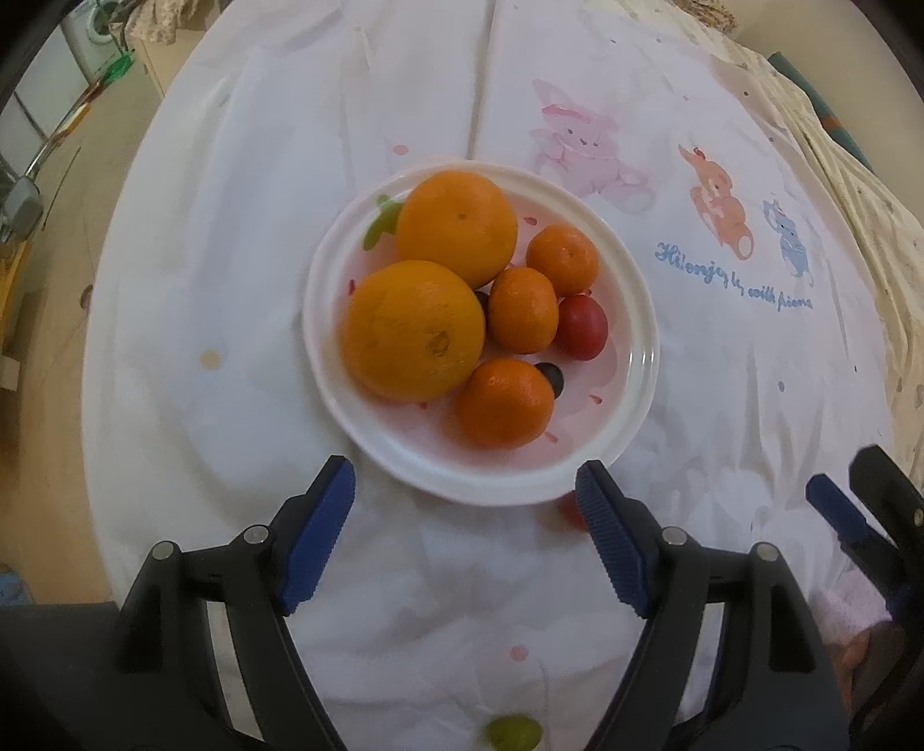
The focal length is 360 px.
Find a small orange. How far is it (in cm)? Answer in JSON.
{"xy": [504, 402], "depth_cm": 15.6}
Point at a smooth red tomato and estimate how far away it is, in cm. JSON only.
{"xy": [584, 327], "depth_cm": 18.5}
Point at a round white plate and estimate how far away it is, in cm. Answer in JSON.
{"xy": [639, 370], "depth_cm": 19.1}
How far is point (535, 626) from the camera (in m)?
0.156
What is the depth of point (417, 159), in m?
0.202
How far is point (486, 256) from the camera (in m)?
0.161
